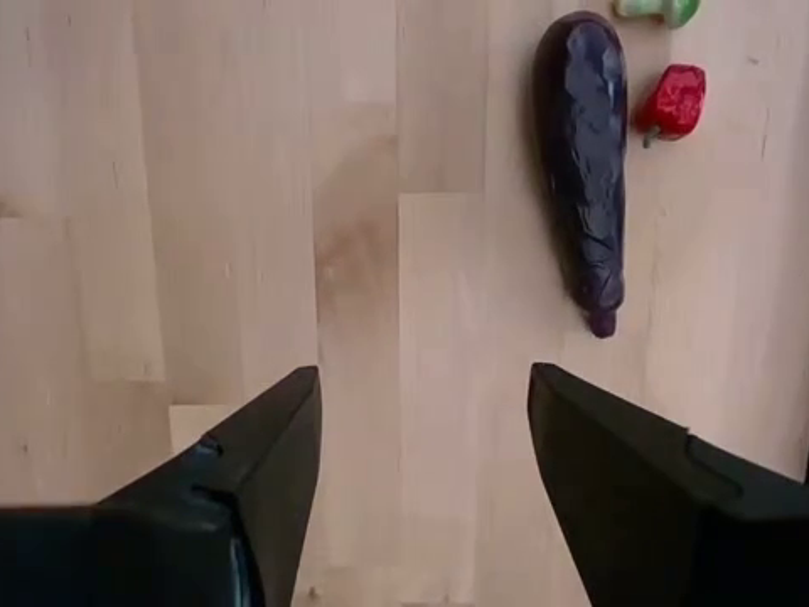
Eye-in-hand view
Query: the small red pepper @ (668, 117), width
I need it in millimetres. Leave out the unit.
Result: 26
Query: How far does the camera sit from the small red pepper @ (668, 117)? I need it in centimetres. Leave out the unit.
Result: 26.4
